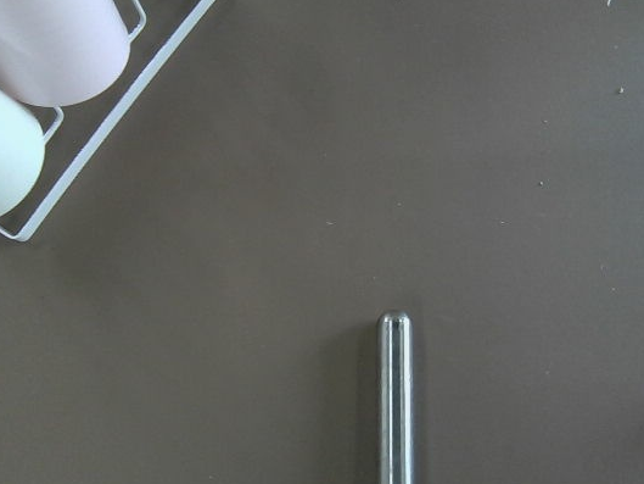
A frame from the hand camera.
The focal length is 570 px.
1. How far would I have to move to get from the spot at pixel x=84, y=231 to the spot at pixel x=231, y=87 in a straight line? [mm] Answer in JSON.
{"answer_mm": 142}
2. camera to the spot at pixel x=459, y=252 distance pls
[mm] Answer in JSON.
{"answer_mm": 399}
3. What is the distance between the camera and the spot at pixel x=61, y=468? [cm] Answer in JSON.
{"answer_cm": 35.8}
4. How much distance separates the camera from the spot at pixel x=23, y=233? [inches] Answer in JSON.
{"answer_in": 14.4}
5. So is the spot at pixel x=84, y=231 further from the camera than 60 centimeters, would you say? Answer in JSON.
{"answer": false}
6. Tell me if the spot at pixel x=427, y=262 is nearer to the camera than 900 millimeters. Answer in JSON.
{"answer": true}
